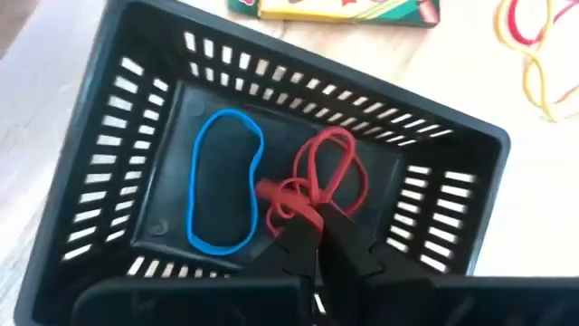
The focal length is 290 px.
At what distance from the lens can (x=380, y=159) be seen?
163 mm

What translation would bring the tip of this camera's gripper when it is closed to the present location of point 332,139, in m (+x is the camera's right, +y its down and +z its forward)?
(0.012, -0.033, 0.045)

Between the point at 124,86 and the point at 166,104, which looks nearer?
the point at 124,86

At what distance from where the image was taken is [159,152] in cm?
13.9

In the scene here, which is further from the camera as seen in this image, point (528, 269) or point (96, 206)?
point (528, 269)

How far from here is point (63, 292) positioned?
0.315ft

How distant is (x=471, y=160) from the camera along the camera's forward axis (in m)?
0.127

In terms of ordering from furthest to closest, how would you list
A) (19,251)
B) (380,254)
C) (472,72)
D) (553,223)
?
1. (553,223)
2. (472,72)
3. (19,251)
4. (380,254)

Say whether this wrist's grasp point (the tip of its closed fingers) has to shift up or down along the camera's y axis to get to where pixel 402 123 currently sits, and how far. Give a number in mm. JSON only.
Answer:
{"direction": "up", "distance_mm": 37}

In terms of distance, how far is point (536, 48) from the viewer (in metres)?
0.184

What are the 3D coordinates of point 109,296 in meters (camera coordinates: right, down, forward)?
(-0.021, 0.015, 0.034)

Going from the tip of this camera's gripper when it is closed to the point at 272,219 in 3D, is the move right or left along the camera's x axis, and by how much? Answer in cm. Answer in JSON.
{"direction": "left", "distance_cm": 2.0}

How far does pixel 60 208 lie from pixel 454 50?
0.204 metres

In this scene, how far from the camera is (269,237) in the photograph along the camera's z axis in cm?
15.2

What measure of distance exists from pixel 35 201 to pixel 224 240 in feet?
0.290

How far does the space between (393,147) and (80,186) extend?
0.142m

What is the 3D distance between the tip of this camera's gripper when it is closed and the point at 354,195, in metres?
0.057

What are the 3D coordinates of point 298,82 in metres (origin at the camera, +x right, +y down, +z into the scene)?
(0.003, -0.033, 0.115)

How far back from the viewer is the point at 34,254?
0.087 metres

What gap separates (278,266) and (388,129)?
9.8 centimetres

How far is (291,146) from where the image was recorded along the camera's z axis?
153 millimetres

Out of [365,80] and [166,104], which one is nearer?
[365,80]

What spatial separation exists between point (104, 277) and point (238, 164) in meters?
0.073

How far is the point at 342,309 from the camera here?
7.4 centimetres

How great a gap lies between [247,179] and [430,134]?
9.0 centimetres

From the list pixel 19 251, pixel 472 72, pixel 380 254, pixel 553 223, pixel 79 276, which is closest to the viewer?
pixel 380 254

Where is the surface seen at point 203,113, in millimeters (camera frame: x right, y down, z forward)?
(-43, -26, 143)
